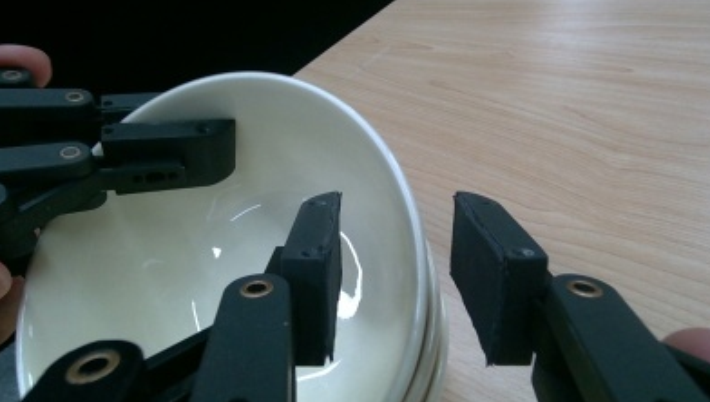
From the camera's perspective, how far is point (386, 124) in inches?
12.92

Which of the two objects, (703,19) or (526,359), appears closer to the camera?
(526,359)

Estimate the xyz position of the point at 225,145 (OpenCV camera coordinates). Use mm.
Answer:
(-44, -19, 134)

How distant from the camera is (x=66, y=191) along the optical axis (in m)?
0.113

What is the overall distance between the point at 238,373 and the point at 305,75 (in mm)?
418

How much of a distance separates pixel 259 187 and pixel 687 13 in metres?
0.377

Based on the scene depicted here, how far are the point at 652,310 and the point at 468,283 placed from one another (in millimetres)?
141

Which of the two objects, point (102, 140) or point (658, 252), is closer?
point (102, 140)

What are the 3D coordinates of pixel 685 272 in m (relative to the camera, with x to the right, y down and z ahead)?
(0.155, 0.033, 0.179)

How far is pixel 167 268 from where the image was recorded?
0.507 ft

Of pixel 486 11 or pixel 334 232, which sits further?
pixel 486 11

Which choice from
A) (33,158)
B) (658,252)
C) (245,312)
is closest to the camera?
(245,312)

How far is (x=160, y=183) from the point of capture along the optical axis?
0.430 feet

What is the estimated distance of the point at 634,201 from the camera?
211mm

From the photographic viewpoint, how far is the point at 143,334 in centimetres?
13.9

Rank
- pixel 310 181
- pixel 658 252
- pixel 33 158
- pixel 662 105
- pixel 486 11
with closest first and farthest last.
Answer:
1. pixel 33 158
2. pixel 310 181
3. pixel 658 252
4. pixel 662 105
5. pixel 486 11

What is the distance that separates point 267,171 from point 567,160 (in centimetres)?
19.3

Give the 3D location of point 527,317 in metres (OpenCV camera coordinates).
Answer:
(0.032, 0.021, 0.071)

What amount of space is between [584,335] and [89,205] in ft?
0.446

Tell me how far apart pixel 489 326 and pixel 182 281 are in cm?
12.8

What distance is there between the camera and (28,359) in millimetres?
96

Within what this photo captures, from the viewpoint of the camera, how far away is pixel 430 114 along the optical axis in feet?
1.047

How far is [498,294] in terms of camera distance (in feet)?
0.233
